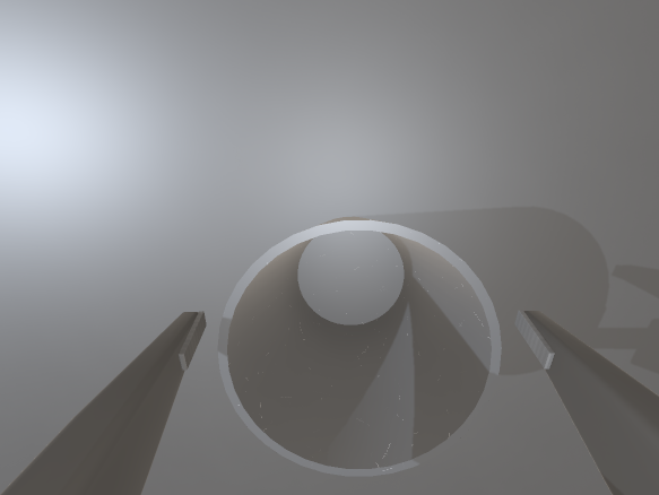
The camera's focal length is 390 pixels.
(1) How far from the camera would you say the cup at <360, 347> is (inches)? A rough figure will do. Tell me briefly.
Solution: I'd say 8 inches.
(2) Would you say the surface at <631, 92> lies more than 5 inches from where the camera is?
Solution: yes
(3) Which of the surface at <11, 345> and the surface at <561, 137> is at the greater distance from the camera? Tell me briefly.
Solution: It's the surface at <11, 345>.
